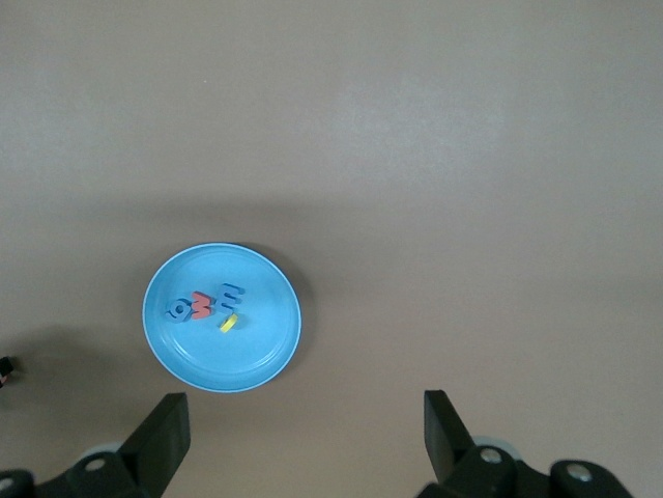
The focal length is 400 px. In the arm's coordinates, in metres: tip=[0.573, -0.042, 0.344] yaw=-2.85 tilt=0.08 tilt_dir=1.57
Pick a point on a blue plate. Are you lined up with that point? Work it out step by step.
Blue plate: pixel (210, 285)
Where the gripper would land: (328, 245)
Offset right in the picture ≈ -0.150 m
Offset up in the picture ≈ -0.049 m
Picture right, in the arm's axes = (cos(yaw), sin(yaw)) = (cos(-2.85), sin(-2.85)) = (-0.958, -0.287)
Picture up, in the arm's axes = (-sin(yaw), cos(yaw)) = (0.287, -0.958)
Move = offset right × picture right + offset up × picture up = -0.150 × (-0.958, -0.287) + (-0.049) × (0.287, -0.958) = (0.130, 0.090) m
Goal = tip + move = (0.573, -0.042) + (0.130, 0.090) = (0.703, 0.048) m
Length of the move = √(0.130² + 0.090²) = 0.158 m
Lined up (within 0.02 m)? 0.158 ≥ 0.02, so no
